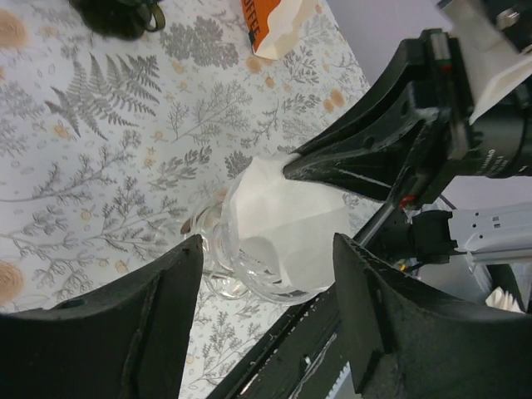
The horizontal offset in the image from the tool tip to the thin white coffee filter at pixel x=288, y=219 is 1.5 cm right.
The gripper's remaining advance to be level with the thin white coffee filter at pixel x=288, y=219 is 5.8 cm.
